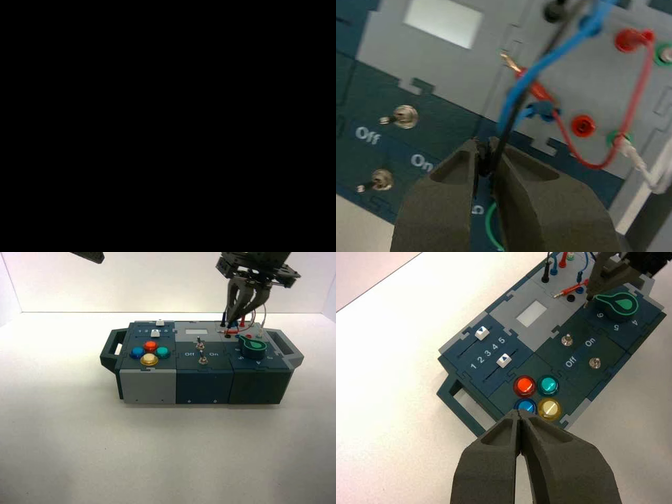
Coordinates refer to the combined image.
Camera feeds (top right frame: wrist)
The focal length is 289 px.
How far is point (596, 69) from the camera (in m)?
0.17
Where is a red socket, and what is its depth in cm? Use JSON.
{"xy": [582, 124], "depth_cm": 18.0}
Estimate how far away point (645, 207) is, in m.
0.20
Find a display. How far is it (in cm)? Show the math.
Position in the image: (444, 18)
Opposite edges: (409, 4), (477, 32)
Size in pixels = √((477 - 409)² + (32 - 4)²) = 74 px
Real size ≈ 5.1 cm
Depth = focal length · real size / size in pixels = 289 · 5.1 / 74 = 19.9 cm
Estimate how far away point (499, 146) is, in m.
0.12
